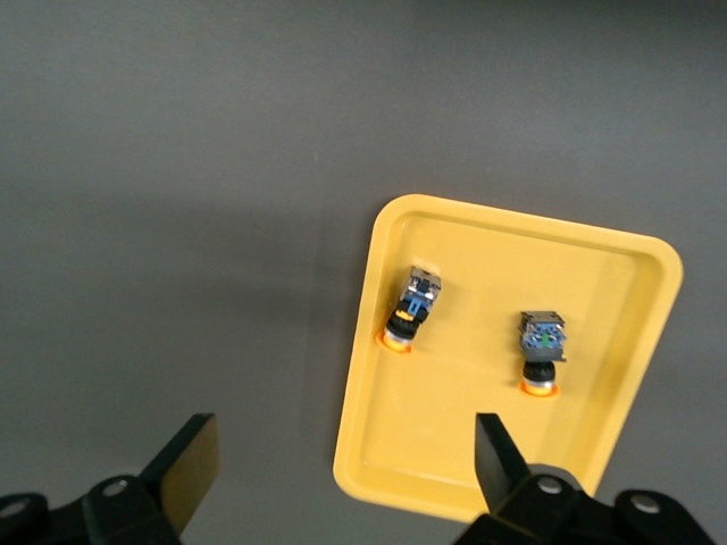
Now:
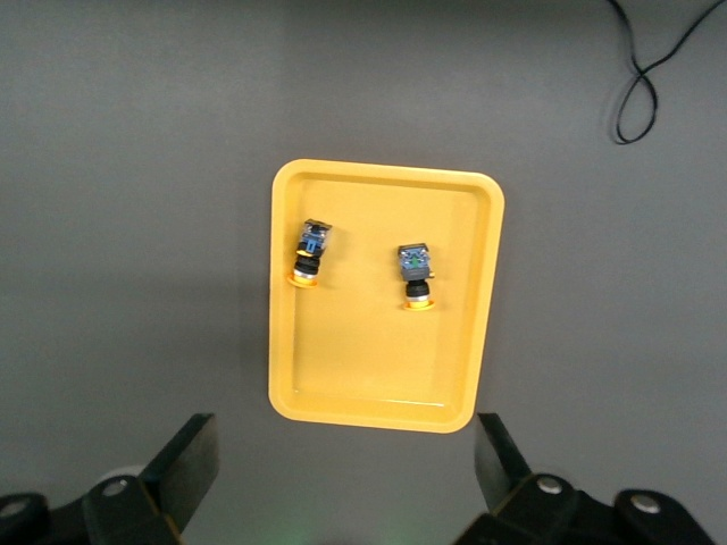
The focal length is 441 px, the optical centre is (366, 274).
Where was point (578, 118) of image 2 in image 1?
out of view
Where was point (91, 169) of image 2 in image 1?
[138, 173]
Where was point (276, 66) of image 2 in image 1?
[396, 62]
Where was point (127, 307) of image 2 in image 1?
[170, 341]
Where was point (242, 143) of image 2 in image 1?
[336, 160]
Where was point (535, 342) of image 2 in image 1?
[674, 444]
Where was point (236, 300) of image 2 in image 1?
[304, 350]
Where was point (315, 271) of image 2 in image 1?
[412, 336]
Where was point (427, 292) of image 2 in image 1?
[553, 376]
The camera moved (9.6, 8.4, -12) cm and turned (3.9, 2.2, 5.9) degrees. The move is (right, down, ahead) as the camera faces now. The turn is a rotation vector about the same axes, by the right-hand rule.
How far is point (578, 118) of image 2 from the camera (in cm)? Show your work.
In image 1: out of view, so can't triangulate
Estimated depth ≈ 49.7 cm
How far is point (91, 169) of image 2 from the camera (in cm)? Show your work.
In image 1: (138, 173)
Lens distortion: small
Without the rotation = (138, 173) rotated by (-3.9, -2.2, -5.9) degrees = (111, 227)
Parallax in y = 227 - 169 = 58 px
Pixels from centre = 227 - 274 = -47 px
Depth = (focal length · move down - pixels from centre · move ahead) / parallax = (441 · 8.4 - (-47) · (-12)) / 58 = (3704.4 - 564) / 58 = 3140.4 / 58 = 54.1 cm
